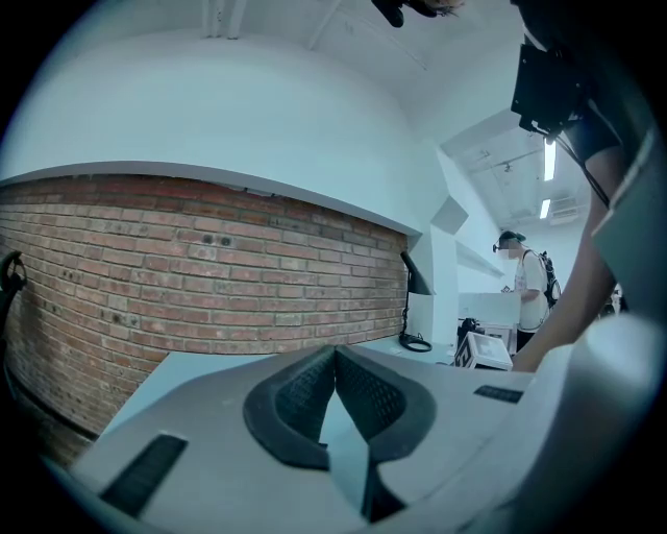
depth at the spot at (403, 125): 110.4cm
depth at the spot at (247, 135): 47.2cm
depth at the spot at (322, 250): 73.7cm
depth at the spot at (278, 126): 53.8cm
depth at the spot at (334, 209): 72.6cm
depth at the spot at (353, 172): 70.7cm
